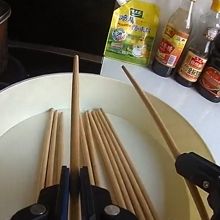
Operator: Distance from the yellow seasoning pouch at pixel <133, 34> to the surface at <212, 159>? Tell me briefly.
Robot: roughly 384 millimeters
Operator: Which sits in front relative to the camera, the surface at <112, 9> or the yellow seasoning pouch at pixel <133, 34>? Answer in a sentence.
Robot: The surface at <112, 9> is closer.
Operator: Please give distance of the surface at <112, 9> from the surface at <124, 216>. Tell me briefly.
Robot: Estimated: 430 millimeters.
